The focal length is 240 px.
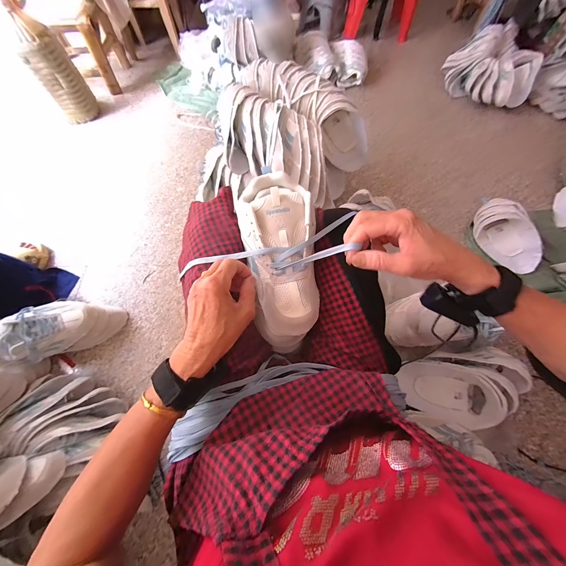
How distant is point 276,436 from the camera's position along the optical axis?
0.238 metres

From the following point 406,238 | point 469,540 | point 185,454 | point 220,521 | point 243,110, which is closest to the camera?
point 469,540

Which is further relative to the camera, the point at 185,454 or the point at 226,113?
the point at 226,113

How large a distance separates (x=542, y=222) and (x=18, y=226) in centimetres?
204.8

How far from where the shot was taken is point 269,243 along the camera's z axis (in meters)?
0.343

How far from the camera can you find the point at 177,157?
1087mm

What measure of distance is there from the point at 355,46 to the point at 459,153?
2.487ft

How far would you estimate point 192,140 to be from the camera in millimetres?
1125

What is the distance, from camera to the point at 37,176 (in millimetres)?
1048

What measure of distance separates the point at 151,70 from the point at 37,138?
2.357 feet

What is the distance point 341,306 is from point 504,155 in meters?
1.275

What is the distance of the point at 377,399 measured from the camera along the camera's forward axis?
299 millimetres

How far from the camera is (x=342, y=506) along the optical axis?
0.179 m

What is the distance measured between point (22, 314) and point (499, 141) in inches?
74.87

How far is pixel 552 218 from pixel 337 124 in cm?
93.6

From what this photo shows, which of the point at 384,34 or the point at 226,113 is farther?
the point at 384,34

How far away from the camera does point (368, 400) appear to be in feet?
0.985

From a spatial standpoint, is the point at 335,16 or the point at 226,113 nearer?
the point at 226,113

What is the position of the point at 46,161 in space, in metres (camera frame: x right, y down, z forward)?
(-1.076, -0.553, 1.088)

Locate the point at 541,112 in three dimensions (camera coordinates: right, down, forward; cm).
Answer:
(125.5, -82.9, 116.4)

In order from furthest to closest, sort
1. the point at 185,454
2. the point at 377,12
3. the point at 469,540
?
the point at 377,12, the point at 185,454, the point at 469,540

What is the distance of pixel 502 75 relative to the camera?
1082mm

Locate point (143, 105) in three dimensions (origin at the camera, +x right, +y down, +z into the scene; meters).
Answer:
(-0.712, -0.911, 1.226)
